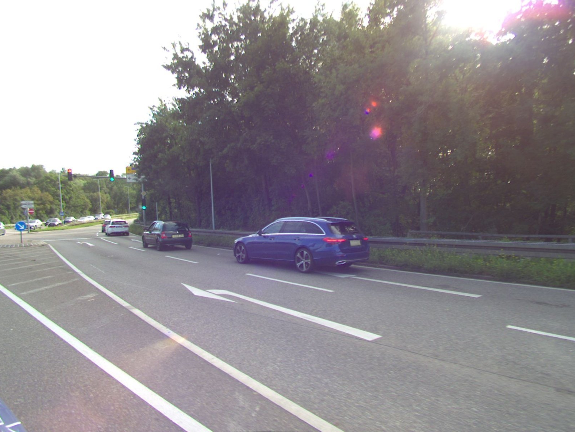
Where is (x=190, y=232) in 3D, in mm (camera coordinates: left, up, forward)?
(4443, -716, 16111)

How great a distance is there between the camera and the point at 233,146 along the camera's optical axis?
16.8 metres

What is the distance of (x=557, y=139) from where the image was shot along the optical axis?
11.4 metres

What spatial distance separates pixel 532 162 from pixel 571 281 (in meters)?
6.34

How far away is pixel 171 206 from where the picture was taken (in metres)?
42.6

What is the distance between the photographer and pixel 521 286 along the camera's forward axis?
25.1 ft

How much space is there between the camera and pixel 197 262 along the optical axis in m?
12.1

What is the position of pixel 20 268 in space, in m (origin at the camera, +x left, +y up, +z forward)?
(8.94, -1.68, 11.53)

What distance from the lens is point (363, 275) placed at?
9164mm

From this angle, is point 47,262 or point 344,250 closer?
point 344,250

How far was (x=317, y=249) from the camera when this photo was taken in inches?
356

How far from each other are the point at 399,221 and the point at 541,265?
14.4m

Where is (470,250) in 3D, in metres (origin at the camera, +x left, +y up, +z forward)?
(-4.50, -0.83, 9.12)

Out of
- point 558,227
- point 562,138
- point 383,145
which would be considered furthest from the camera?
point 383,145

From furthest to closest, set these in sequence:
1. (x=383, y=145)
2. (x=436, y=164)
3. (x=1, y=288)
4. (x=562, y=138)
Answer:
(x=383, y=145), (x=436, y=164), (x=562, y=138), (x=1, y=288)

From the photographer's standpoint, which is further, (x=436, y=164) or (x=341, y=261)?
(x=436, y=164)

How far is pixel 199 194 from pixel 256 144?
16.6 metres

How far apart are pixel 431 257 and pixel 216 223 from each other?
66.6 feet

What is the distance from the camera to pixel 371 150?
19476mm

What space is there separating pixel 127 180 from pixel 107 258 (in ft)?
77.3

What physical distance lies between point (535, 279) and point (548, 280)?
0.24 m

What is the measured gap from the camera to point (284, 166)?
15.9 meters

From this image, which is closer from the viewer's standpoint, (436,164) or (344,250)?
(344,250)
